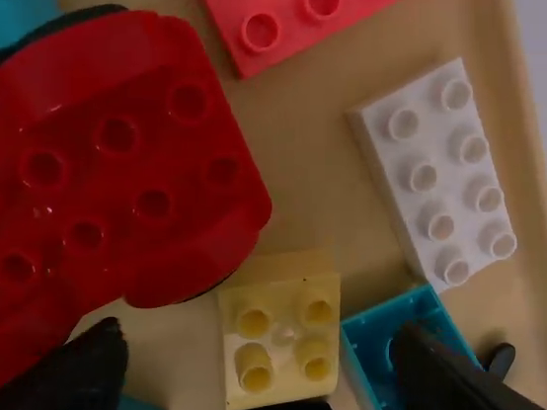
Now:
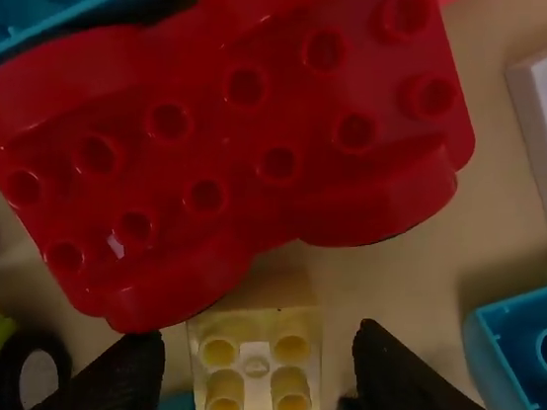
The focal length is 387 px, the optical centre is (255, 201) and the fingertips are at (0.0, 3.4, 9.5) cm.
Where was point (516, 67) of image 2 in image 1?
[350, 111]
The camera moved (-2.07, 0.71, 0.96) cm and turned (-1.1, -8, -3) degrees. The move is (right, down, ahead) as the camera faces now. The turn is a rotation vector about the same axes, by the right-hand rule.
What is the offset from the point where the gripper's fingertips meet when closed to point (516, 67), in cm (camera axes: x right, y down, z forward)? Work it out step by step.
Same point in image 1: (350, 111)
Lens distortion: small
Corrected for the turn = (350, 111) rotated by (1.1, 8, 3) degrees = (415, 106)
Parallax in x = 415 - 516 = -101 px
Pixels from centre = 415 - 255 = 160 px
Depth = (focal length × move right - pixels from centre × move ahead) / parallax = (387 × (-2.07) - 160 × 0.96) / (-101) = (-801.09 - 153.6) / (-101) = -954.69 / (-101) = 9.5 cm
Right of the camera = (x - centre x) × depth / focal length = (516 - 255) × 9.5 / 387 = 6.4 cm
Down from the camera = (y - centre y) × depth / focal length = (67 - 201) × 9.5 / 387 = -3.3 cm
Offset = (right, down, depth) - fingertips = (6.4, -3.3, 9.5) - (0.0, 3.4, 9.5) = (6.4, -6.7, 0.0) cm
Would closing now pinch that exact spot? no
